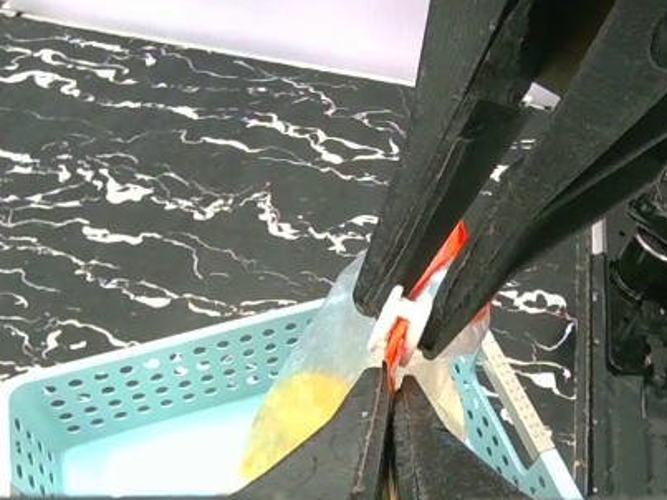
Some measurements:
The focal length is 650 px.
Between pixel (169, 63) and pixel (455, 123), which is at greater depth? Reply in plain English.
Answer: Pixel (169, 63) sits farther back.
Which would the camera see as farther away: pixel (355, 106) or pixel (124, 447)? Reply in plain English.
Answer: Pixel (355, 106).
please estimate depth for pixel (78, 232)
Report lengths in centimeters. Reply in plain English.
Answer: 57.8 centimetres, roughly.
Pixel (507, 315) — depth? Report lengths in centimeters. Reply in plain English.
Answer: It's about 52.4 centimetres away.
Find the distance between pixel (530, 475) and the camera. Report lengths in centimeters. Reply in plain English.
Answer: I'd estimate 37.1 centimetres.
